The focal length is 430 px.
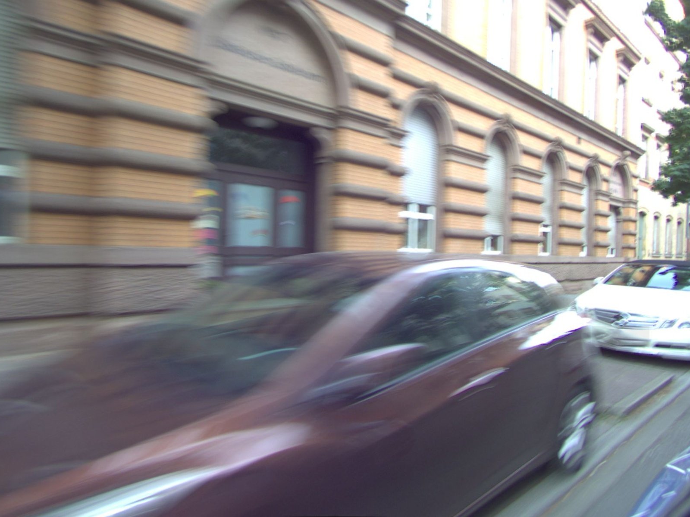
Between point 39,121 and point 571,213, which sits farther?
point 571,213

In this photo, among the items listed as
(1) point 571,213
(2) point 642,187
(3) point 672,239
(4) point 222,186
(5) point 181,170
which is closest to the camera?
(5) point 181,170

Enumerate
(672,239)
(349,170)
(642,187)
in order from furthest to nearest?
(672,239)
(642,187)
(349,170)

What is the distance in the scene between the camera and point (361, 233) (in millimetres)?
7885

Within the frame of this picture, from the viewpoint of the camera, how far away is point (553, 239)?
569 inches

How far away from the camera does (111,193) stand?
510cm

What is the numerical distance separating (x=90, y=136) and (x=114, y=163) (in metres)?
0.49

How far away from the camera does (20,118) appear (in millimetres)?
4830

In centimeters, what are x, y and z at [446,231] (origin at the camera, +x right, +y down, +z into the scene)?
(235, -61, 1000)

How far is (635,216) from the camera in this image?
18.7 metres

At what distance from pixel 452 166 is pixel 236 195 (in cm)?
529

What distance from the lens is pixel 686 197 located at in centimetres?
1034

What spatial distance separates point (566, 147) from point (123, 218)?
13.6 m

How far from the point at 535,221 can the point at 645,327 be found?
24.2 ft

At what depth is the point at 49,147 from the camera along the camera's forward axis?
4.81 meters

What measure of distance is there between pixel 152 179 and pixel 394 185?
485 cm

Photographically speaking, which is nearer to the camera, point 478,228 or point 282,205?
point 282,205

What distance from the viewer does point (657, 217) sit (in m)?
21.3

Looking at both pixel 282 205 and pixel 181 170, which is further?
pixel 282 205

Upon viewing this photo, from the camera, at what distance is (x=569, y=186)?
46.8 feet

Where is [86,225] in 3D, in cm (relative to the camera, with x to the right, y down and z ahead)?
(-316, -39, 516)

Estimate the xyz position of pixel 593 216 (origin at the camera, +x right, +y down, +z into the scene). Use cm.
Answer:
(942, -153, 1643)

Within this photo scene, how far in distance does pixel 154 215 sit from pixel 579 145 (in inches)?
564
